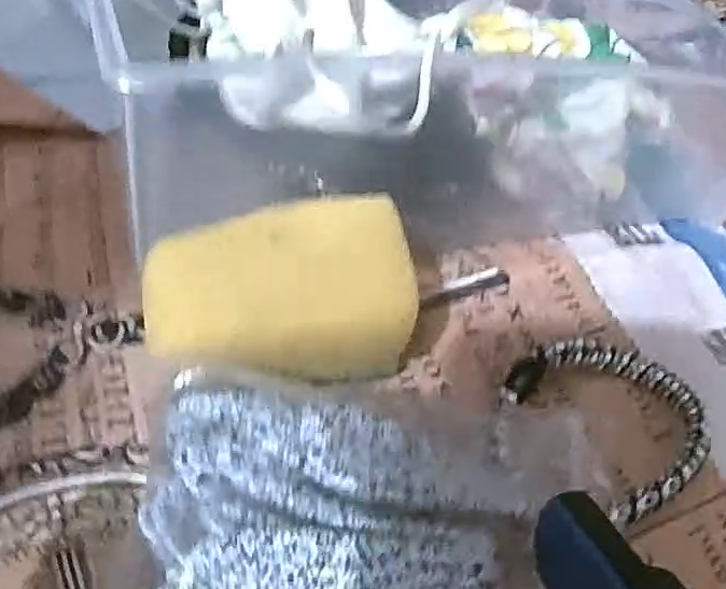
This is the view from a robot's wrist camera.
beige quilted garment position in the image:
no beige quilted garment in this image
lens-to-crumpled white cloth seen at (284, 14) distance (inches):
6.8
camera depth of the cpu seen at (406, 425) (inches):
no cpu in view
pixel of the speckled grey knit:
(326, 531)
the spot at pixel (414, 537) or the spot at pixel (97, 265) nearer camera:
spot at pixel (414, 537)
